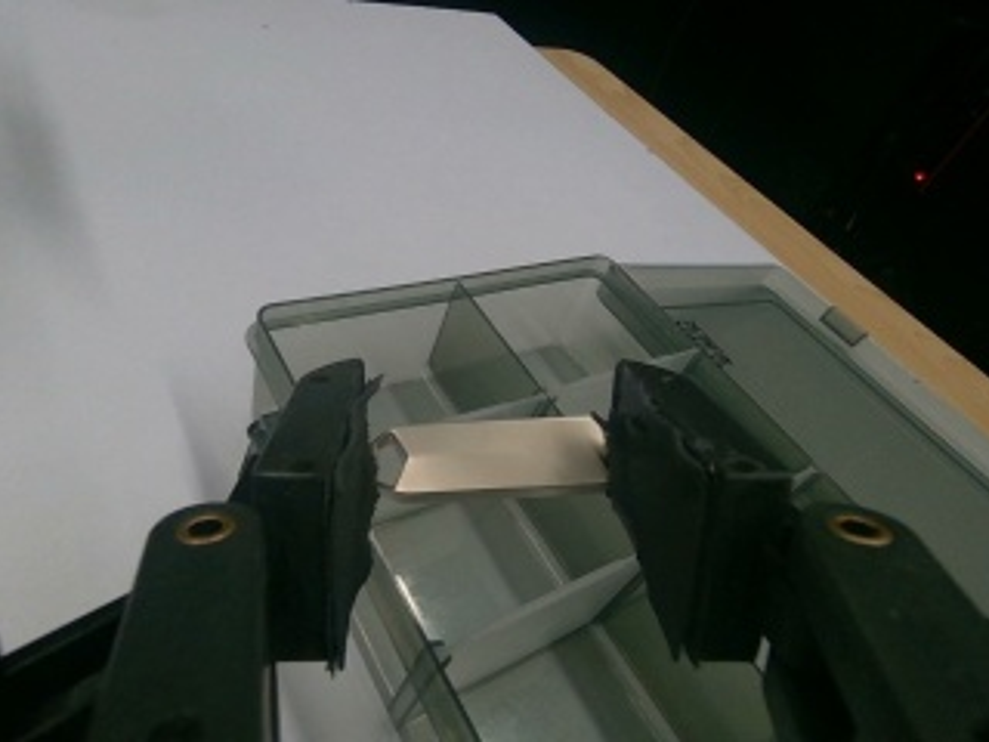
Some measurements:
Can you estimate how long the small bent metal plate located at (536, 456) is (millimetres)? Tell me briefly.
30 mm.
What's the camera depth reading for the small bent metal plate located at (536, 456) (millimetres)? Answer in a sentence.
It's 92 mm away.
